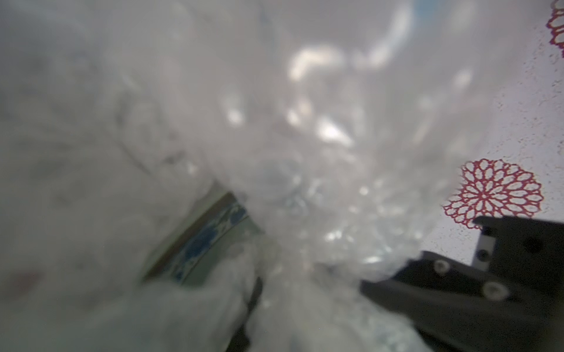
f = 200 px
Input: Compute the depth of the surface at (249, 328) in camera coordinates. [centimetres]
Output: 6.4 centimetres
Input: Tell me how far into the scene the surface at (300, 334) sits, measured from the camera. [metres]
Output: 0.064 metres
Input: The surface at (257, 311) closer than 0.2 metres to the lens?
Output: Yes
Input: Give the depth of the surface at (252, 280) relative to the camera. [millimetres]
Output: 82 millimetres
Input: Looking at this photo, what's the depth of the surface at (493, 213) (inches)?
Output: 19.2 inches
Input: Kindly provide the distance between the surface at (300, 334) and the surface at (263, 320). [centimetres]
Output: 1.3 centimetres
